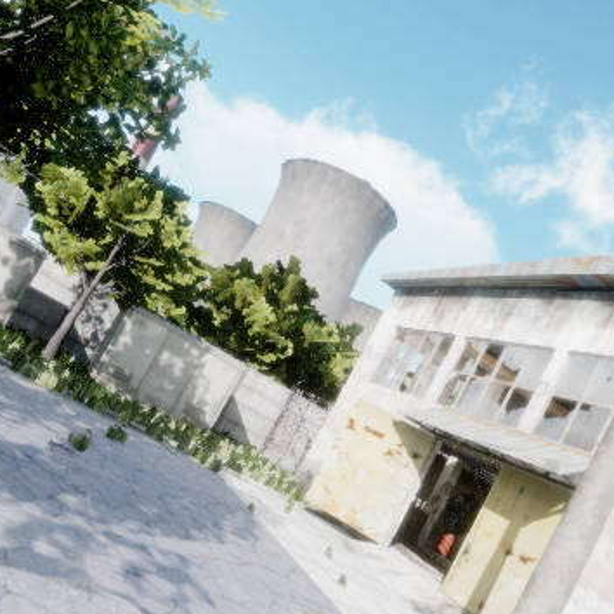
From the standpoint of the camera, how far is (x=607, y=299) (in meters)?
16.6

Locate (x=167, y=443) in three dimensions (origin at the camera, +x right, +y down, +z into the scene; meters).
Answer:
(-4.34, 4.20, 16.36)

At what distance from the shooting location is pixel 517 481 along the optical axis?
50.6 feet

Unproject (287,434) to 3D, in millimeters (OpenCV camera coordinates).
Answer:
(-1096, 6225, 26536)

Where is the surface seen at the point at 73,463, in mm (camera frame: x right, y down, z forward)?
(-4237, 2846, 9398)

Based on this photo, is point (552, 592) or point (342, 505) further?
point (342, 505)

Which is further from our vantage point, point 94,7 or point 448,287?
point 448,287

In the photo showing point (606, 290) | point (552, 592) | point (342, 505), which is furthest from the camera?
point (342, 505)

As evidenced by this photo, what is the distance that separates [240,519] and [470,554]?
6.81m

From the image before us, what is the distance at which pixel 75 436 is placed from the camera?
1136cm

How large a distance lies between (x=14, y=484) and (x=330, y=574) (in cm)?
760

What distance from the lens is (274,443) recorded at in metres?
27.0

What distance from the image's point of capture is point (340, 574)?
497 inches

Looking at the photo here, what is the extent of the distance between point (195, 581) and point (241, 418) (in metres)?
20.0

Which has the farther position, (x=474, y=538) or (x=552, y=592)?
(x=474, y=538)

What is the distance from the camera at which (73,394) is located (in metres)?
15.4

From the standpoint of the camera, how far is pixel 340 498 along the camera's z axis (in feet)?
59.8

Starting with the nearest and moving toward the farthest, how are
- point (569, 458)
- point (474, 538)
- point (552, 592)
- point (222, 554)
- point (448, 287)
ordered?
point (552, 592) → point (222, 554) → point (569, 458) → point (474, 538) → point (448, 287)

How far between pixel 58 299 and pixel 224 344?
829cm

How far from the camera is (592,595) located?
1250 centimetres

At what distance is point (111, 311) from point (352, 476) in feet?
42.7

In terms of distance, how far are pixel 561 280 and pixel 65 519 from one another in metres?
15.7

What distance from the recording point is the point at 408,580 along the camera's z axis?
50.4 feet
